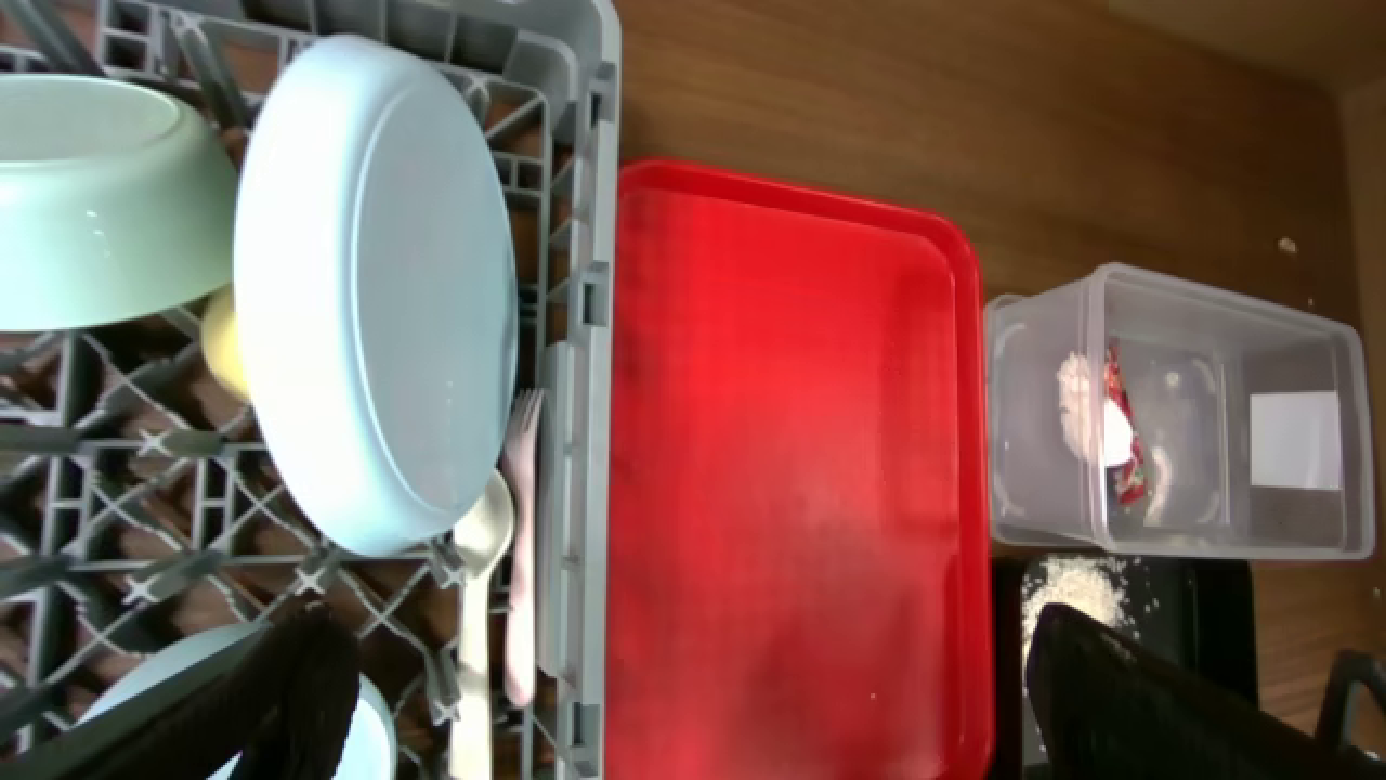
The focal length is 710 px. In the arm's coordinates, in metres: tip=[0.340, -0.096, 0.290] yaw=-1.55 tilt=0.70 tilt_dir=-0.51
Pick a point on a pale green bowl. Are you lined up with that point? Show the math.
Pale green bowl: at (118, 174)
Spot straight below the gripper: (473, 525)
Gap right in the picture ~ -0.126 m
Gap up in the picture ~ 0.117 m
Picture right, in the arm's axes = (cos(yaw), sin(yaw)) = (cos(-1.55), sin(-1.55)) = (0.021, -1.000)
Picture up, in the arm's axes = (-sin(yaw), cos(yaw)) = (1.000, 0.021)
Move = gap right * picture right + gap up * picture up = -0.126 * (0.021, -1.000) + 0.117 * (1.000, 0.021) = (0.114, 0.128) m
Goal = tip + move = (0.340, -0.096) + (0.114, 0.128) = (0.454, 0.032) m
Distance to move = sqrt(0.114**2 + 0.128**2) = 0.171 m
Lined up (within 0.02 m)? 0.171 >= 0.02, so no
